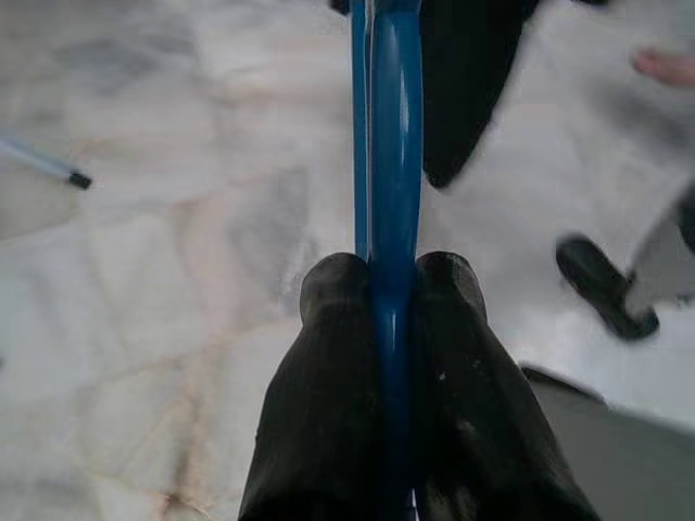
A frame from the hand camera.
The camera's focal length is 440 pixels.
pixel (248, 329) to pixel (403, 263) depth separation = 622 millimetres.
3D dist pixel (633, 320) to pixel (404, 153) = 702 millimetres.
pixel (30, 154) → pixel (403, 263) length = 965 millimetres.
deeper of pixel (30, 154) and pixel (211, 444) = Pixel (30, 154).
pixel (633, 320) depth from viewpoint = 635 millimetres.
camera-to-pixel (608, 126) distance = 756 millimetres.
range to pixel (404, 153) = 77 millimetres.
